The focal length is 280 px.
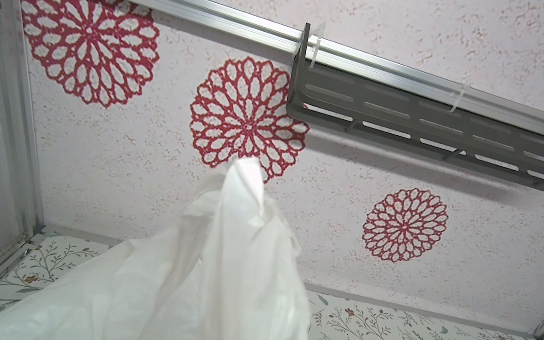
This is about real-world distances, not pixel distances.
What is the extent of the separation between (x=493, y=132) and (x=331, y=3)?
0.314m

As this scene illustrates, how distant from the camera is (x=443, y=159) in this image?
415mm

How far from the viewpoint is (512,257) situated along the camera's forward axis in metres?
0.615

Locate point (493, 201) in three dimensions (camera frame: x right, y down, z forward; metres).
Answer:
(0.436, 0.063, 0.568)

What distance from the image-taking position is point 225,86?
0.476m

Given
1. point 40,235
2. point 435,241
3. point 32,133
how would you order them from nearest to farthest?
point 32,133 < point 40,235 < point 435,241

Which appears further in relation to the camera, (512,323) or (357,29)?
(512,323)

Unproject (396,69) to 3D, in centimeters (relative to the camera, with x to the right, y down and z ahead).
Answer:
(18.5, -13.7, 44.5)

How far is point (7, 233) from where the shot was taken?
506 millimetres

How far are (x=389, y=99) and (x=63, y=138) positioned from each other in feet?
1.821

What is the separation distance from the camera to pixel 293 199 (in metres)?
0.557

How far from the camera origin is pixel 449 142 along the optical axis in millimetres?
398

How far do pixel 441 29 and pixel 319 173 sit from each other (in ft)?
0.901

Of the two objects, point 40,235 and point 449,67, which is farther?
point 40,235

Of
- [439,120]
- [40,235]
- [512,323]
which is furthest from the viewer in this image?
[512,323]

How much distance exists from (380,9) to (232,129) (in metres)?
0.282

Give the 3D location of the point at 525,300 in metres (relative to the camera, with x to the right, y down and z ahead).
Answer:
(0.596, 0.292, 0.658)

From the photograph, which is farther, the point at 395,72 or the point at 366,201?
the point at 366,201

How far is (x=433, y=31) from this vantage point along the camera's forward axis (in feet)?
1.481

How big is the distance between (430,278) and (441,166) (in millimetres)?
263

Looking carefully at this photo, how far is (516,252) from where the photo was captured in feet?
2.002

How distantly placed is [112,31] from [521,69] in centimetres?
63.8

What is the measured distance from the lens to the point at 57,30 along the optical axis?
43.8 centimetres
